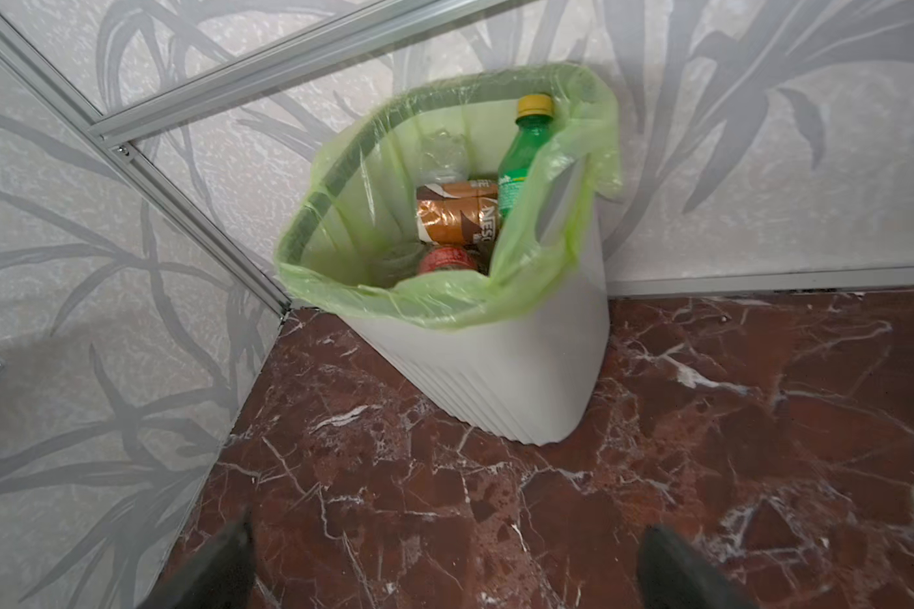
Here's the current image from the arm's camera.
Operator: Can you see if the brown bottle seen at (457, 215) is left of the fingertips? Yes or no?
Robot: no
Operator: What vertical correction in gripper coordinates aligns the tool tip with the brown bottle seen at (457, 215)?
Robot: Down: 3.6 cm.
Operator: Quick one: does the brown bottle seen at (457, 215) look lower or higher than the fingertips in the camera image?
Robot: Higher.
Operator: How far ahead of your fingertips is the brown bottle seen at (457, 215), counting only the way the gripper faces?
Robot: About 32.9 cm.
